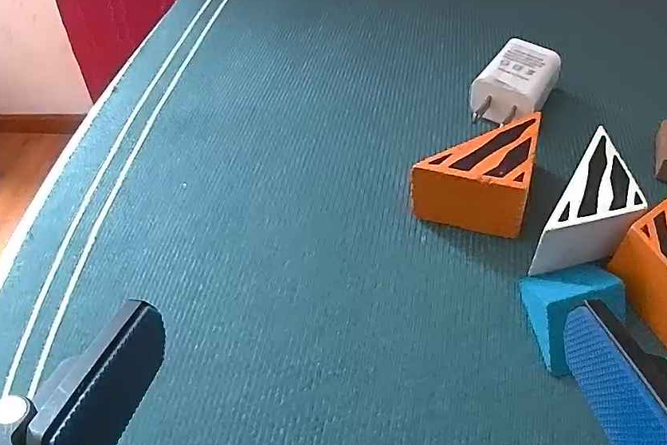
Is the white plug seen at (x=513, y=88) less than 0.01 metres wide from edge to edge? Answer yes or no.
no

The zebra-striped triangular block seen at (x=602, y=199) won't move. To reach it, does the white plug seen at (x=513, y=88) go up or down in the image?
down

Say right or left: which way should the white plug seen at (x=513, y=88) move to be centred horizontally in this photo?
left

